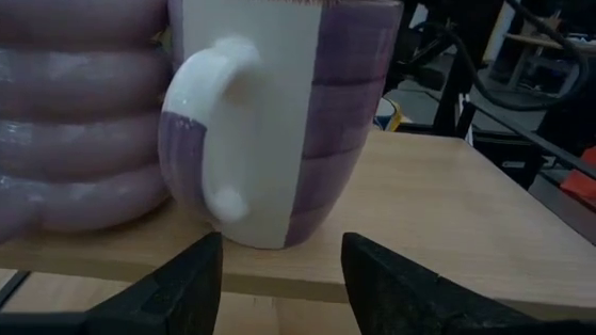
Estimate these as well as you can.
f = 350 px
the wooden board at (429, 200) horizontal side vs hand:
right
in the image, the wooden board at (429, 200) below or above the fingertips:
above
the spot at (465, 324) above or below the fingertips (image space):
below
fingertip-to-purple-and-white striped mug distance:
4.9 cm
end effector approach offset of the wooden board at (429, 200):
10.1 cm
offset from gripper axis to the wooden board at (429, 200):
right: 9.5 cm, down: 2.2 cm
